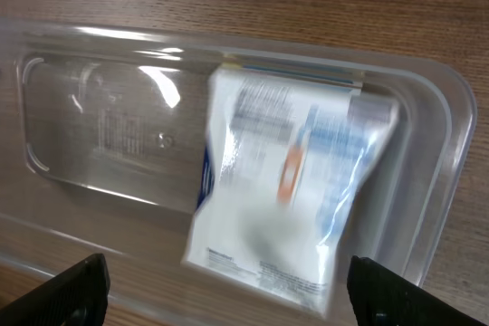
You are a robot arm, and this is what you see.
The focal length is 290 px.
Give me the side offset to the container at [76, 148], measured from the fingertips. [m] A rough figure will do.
Probably 0.14 m left.

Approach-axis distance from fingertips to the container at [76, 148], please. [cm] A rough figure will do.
About 17 cm.

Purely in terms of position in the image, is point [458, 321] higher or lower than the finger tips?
In the image, point [458, 321] appears lower than the finger tips.

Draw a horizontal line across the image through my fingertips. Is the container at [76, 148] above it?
Yes.

